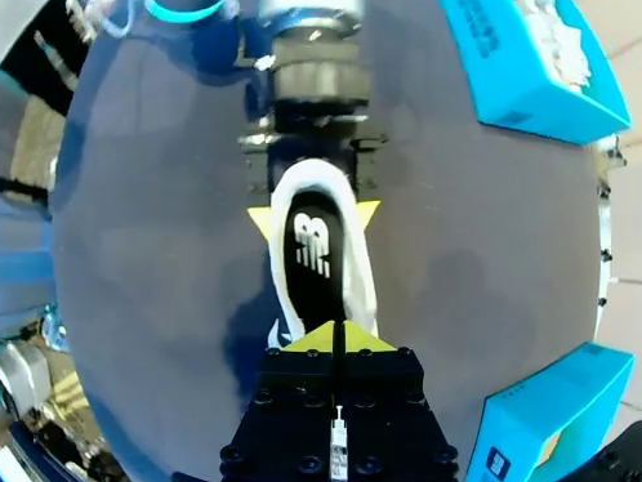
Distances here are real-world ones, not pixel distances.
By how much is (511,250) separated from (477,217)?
3.04 inches

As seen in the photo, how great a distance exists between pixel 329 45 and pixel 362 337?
0.624ft

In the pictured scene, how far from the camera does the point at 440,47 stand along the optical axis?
30.2cm

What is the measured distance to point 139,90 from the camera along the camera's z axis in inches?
10.74

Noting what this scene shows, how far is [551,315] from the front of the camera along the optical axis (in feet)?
1.039

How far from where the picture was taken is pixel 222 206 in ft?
0.929

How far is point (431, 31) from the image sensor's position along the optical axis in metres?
0.302

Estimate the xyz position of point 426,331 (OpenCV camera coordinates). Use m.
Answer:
(0.125, 0.112, 0.300)

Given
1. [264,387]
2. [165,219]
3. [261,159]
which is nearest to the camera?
[264,387]

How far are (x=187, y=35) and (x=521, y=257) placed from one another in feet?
1.919

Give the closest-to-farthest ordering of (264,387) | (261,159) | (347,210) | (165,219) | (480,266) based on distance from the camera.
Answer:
(264,387), (347,210), (261,159), (165,219), (480,266)

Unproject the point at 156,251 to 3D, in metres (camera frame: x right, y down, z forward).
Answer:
(-0.193, 0.016, 0.277)

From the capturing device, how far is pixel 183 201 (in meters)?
0.280

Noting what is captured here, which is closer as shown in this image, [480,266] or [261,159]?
[261,159]

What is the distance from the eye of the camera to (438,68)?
0.302 meters

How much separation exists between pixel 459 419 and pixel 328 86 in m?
0.446

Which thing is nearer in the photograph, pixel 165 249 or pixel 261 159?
pixel 261 159

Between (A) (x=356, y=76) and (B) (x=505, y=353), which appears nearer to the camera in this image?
(A) (x=356, y=76)

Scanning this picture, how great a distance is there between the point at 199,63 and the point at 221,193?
19.0cm

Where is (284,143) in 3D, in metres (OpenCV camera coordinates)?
(-0.042, -0.107, 0.287)

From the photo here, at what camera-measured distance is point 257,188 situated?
0.229 m

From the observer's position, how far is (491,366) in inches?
12.12

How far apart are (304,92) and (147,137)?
9.95 inches
